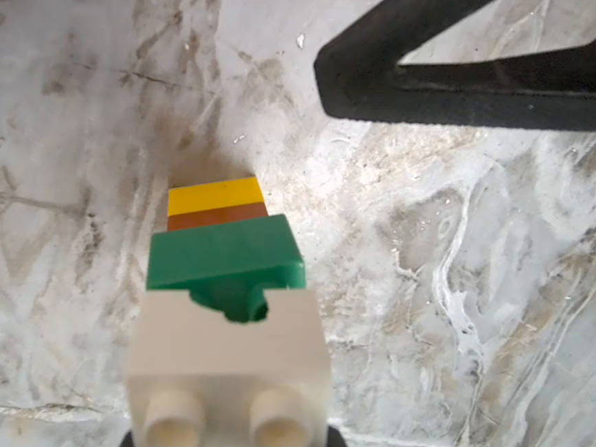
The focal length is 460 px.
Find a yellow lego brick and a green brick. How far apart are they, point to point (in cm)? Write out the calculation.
Yellow lego brick: at (239, 191), depth ≈ 15.4 cm
Green brick: at (230, 260), depth ≈ 9.3 cm
Difference in the image plane ≈ 1.3 cm
Depth difference = 15.4 - 9.3 = 6.1 cm
Straight-line distance = √(difference in the image plane² + depth difference²) = √(1.3² + 6.1²) = 6.2 cm
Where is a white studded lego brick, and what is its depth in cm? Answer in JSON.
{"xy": [230, 391], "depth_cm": 7.0}
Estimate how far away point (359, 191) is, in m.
0.17
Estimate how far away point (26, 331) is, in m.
0.18
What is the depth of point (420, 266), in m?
0.19
